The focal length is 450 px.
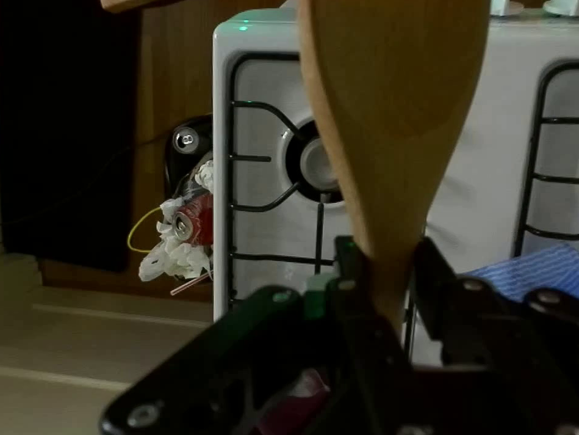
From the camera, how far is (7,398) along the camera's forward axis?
1.071m

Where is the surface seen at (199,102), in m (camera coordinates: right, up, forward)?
(-0.295, 0.377, 1.481)

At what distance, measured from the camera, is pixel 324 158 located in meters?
0.522

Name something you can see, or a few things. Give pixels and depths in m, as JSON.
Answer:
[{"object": "spatula", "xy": [393, 88], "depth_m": 0.137}]

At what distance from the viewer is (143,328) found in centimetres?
141.7

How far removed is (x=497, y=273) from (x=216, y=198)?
33.9cm

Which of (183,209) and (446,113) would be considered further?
(183,209)

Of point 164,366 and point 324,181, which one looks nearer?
point 164,366

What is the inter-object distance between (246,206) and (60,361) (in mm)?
970

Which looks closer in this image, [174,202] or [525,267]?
[525,267]

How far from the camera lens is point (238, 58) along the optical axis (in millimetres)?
508

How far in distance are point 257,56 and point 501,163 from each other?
294 mm

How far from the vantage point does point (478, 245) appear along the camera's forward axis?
0.504 meters

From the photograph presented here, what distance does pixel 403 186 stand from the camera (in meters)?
0.145

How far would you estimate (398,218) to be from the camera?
14.8cm

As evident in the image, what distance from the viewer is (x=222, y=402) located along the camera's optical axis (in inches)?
3.48

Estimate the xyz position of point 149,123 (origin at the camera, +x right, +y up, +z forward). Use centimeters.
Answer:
(-47.1, 31.8, 152.3)

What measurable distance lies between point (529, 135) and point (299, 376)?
447mm
